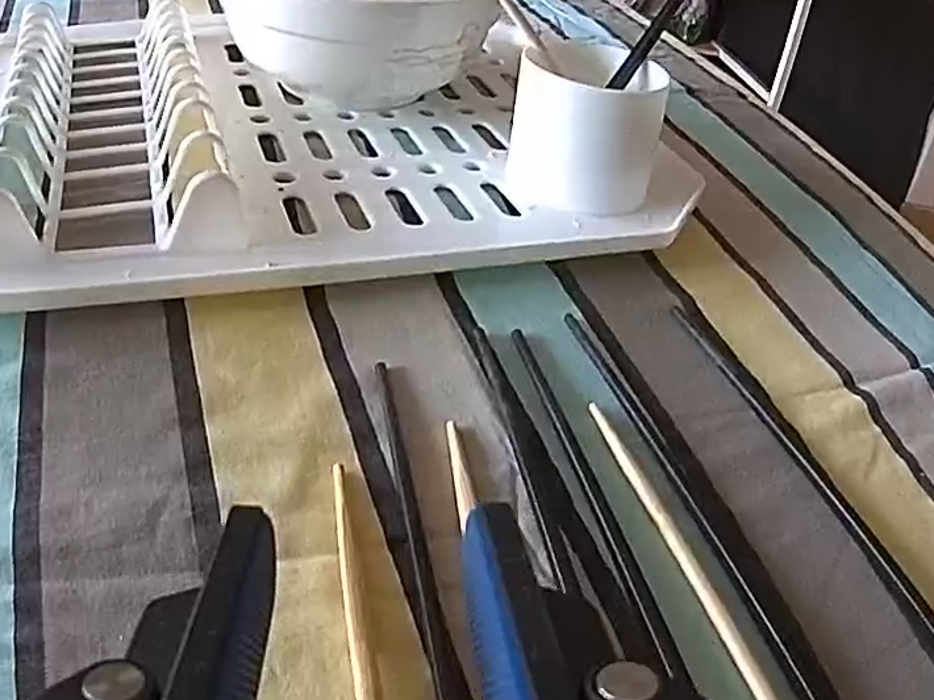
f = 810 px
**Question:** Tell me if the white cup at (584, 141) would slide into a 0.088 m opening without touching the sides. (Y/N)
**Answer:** Y

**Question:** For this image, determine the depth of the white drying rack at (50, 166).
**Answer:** 0.301 m

